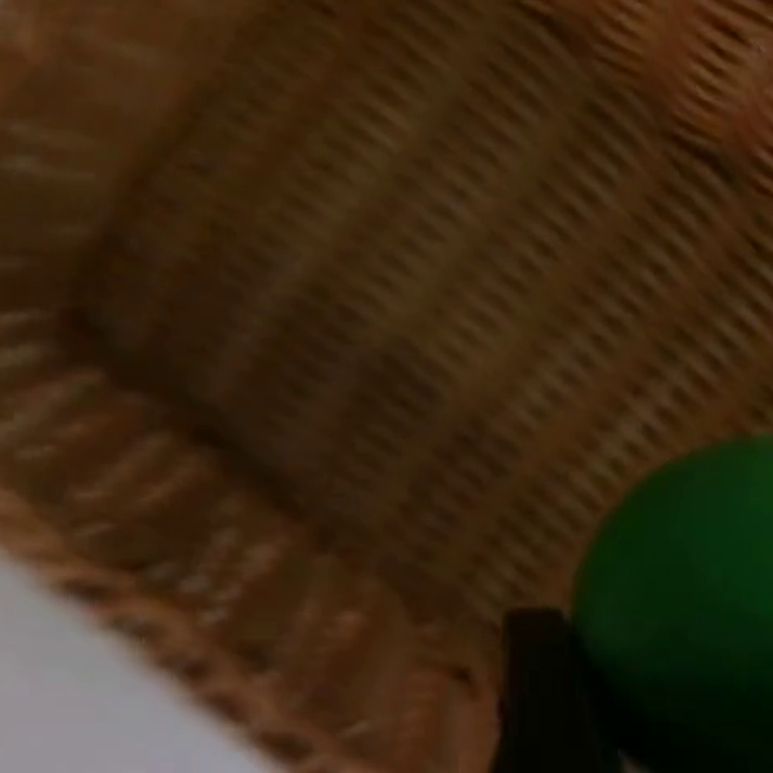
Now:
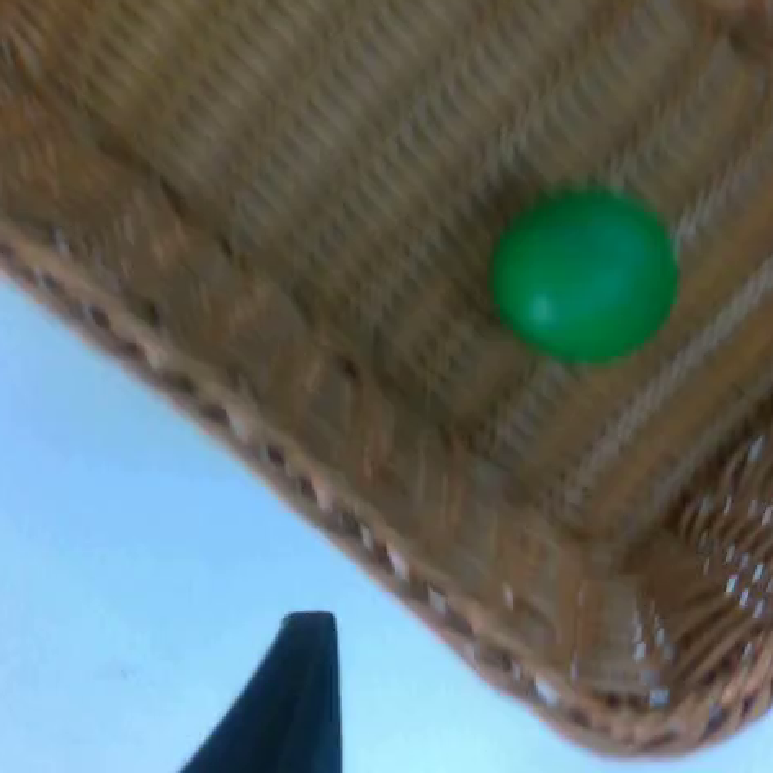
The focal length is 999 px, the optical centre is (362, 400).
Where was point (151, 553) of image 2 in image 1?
out of view
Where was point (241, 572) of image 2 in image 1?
out of view
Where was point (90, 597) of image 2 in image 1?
out of view
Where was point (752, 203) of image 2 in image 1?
out of view
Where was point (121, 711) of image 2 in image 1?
out of view
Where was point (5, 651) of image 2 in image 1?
out of view
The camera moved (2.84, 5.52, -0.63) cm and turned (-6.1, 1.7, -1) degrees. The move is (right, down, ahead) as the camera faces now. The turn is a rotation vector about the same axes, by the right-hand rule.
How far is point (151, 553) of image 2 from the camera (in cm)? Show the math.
Match in image 1: out of view, so can't triangulate
Depth by eye ≈ 28.5 cm
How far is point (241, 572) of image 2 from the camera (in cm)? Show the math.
Match in image 1: out of view, so can't triangulate
Depth by eye ≈ 28.4 cm
